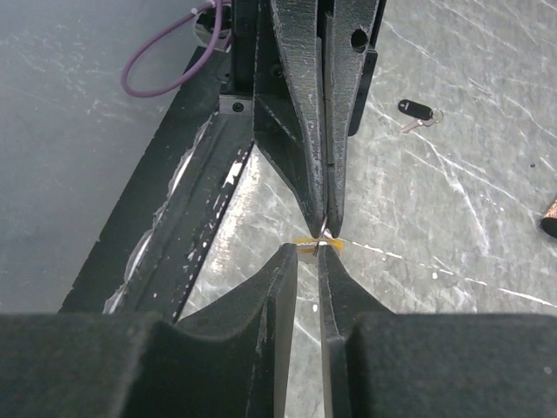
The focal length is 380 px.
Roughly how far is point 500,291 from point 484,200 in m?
0.113

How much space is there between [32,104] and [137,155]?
6.31 inches

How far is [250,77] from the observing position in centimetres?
19.9

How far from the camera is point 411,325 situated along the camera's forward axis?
0.106 ft

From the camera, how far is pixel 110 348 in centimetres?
3.4

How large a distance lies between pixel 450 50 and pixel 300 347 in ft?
1.537

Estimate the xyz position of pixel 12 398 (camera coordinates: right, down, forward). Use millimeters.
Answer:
(-21, 15, 32)

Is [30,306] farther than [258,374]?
Yes

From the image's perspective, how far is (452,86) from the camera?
514 mm

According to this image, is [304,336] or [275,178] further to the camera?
[275,178]

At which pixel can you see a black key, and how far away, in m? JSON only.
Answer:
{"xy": [417, 109], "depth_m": 0.499}

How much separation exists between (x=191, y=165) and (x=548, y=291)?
45.1 centimetres

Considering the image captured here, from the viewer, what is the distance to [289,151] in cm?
18.4

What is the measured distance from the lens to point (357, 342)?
3.6 cm

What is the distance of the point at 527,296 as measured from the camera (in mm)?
406

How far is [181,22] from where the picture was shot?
55.5cm

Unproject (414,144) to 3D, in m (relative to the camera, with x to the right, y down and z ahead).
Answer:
(0.180, -0.084, 0.481)

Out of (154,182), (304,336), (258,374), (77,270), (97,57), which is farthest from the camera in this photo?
(97,57)
